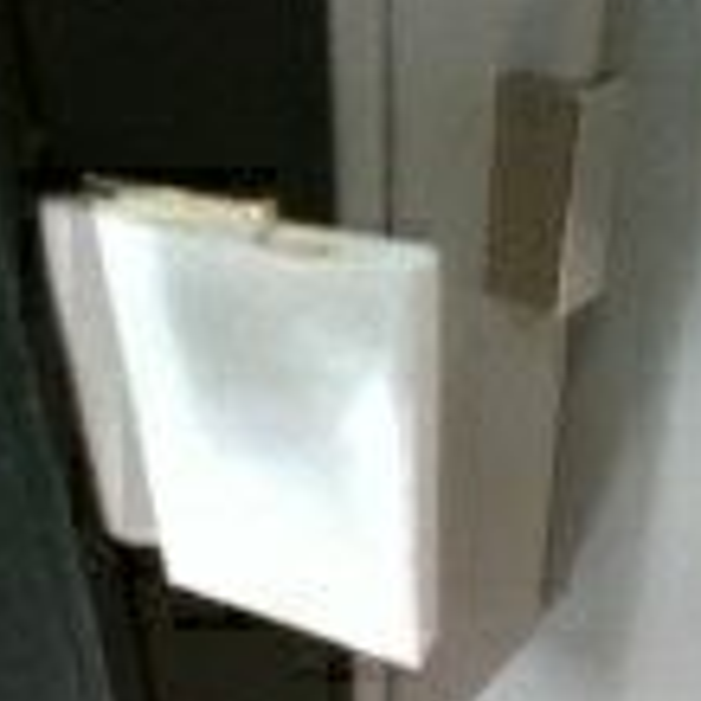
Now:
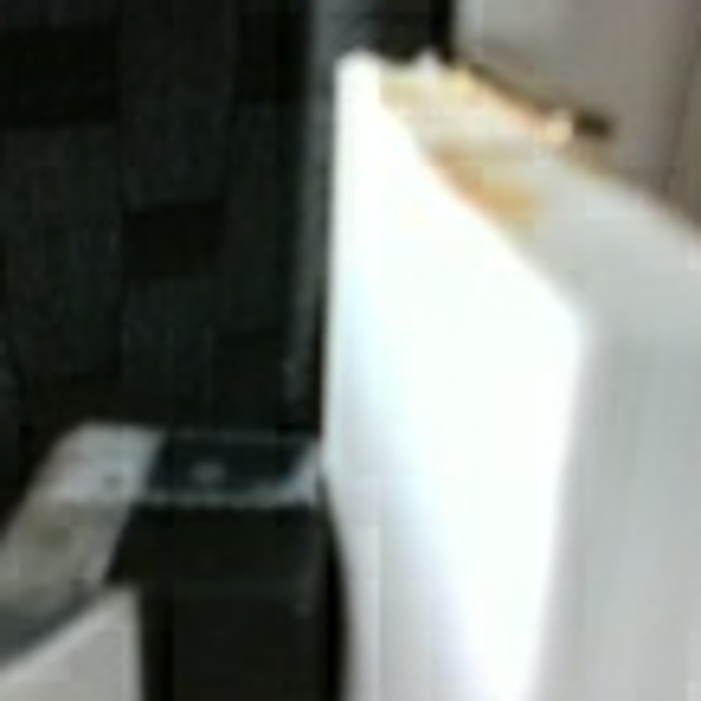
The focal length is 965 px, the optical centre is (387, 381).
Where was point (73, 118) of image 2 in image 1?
out of view
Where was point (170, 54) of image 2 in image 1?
out of view
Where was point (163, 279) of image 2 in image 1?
out of view
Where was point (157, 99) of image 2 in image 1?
out of view
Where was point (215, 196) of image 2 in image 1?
out of view
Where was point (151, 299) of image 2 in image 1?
out of view
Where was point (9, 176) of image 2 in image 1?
out of view
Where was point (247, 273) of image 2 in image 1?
out of view
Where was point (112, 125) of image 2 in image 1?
out of view
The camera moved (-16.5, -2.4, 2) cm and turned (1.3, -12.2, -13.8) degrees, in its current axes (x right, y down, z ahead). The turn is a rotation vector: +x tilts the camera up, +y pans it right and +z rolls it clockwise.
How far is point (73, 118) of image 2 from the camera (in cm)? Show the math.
In image 1: out of view, so can't triangulate
Depth ≈ 27.6 cm
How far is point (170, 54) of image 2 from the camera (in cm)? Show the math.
In image 1: out of view, so can't triangulate
Depth ≈ 28.0 cm
